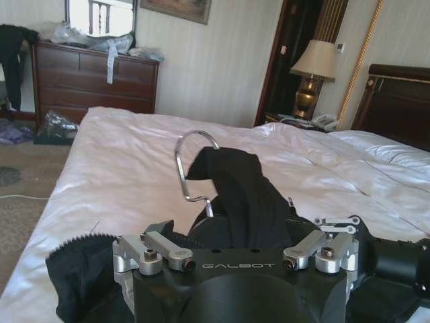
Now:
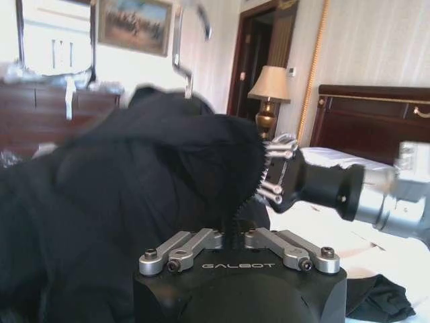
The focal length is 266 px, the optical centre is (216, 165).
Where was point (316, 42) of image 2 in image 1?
[373, 16]
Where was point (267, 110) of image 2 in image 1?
[309, 88]
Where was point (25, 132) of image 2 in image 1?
[68, 94]
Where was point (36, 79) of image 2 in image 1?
[81, 40]
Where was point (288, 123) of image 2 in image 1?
[329, 103]
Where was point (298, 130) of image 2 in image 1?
[340, 112]
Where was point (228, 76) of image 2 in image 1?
[268, 48]
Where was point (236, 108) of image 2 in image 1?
[273, 83]
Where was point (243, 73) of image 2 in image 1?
[284, 46]
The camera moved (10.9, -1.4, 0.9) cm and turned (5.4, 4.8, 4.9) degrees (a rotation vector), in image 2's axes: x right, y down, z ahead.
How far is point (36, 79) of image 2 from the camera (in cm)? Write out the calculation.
Match in image 1: (81, 40)
Lens distortion: small
Without the rotation = (81, 40) rotated by (-5.4, -4.8, -4.9) degrees = (48, 77)
Shift in x = 48 - 36 = 12 px
Pixels from centre = 48 - 216 = -168 px
Depth = (focal length * move right - pixels from centre * move ahead) / shift = (266 * 10.9 - (-168) * 0.9) / 12 = (2899.4 - (-151.2)) / 12 = 3050.6 / 12 = 254.2 cm
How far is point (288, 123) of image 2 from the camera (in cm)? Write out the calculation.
Match in image 1: (329, 103)
Lens distortion: small
Without the rotation = (329, 103) rotated by (-5.4, -4.8, -4.9) degrees = (297, 122)
Shift in x = 297 - 288 = 9 px, too small to triangulate
Estimated depth: about 278.8 cm
